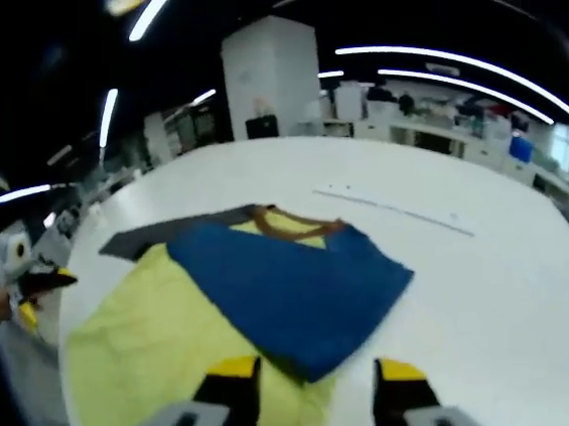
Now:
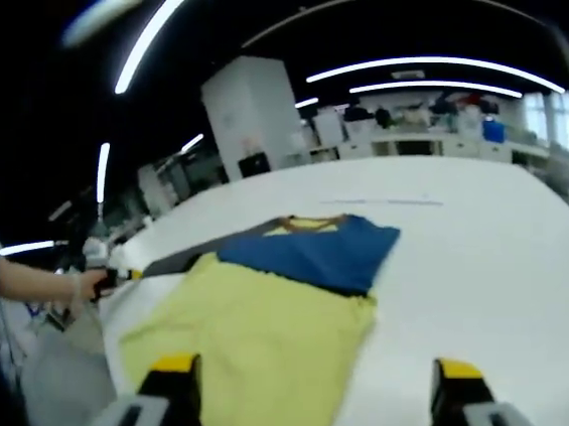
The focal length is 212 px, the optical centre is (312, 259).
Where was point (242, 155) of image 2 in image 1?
[251, 115]
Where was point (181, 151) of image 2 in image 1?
[193, 103]
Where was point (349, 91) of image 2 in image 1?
[378, 71]
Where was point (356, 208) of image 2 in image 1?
[358, 213]
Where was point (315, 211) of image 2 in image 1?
[305, 205]
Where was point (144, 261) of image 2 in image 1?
[111, 229]
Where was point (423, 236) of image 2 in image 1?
[444, 288]
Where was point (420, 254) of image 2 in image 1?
[435, 325]
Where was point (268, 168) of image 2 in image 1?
[276, 132]
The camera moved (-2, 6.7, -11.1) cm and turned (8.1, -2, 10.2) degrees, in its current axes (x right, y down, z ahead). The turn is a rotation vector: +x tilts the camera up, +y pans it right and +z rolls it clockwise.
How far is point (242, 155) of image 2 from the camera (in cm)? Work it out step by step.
Match in image 1: (251, 115)
Lens distortion: too large to triangulate
Depth by eye ≈ 268.5 cm
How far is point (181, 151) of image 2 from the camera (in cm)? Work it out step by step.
Match in image 1: (193, 103)
Lens distortion: too large to triangulate
Depth by eye ≈ 431.2 cm
